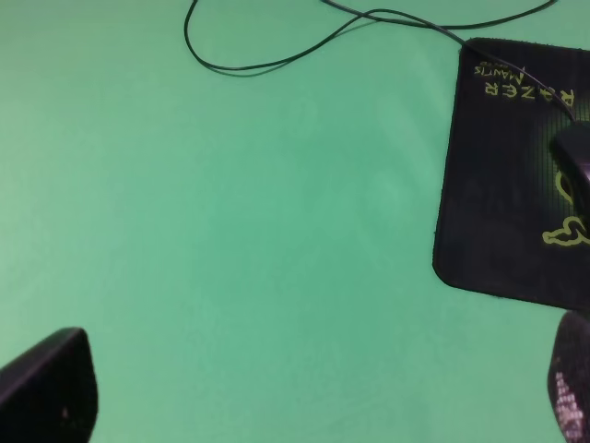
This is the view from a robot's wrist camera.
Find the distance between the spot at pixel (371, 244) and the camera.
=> About 39.4 centimeters
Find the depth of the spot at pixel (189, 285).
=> About 38.1 centimeters
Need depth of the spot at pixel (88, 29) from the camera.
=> About 51.4 centimeters
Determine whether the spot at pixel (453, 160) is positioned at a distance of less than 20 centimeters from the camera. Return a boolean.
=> False
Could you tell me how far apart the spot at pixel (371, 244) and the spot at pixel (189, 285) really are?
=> About 13.0 centimeters
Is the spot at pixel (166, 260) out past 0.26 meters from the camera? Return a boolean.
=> True
